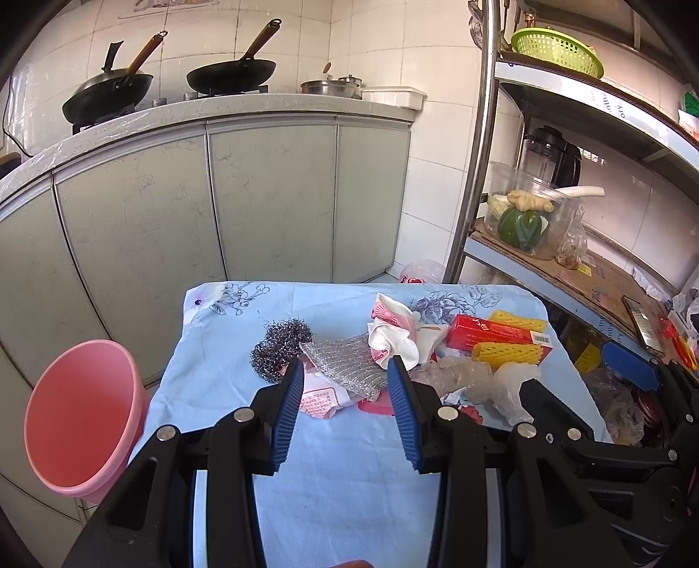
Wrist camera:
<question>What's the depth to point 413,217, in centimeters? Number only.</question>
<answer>109.0</answer>
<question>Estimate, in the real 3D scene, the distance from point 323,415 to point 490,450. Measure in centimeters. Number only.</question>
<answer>17.1</answer>
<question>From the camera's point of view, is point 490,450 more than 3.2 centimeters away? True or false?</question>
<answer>true</answer>
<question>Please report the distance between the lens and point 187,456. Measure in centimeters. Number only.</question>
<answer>6.2</answer>
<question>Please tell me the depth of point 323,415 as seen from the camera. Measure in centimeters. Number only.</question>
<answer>21.3</answer>
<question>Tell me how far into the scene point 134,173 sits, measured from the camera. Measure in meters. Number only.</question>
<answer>0.400</answer>
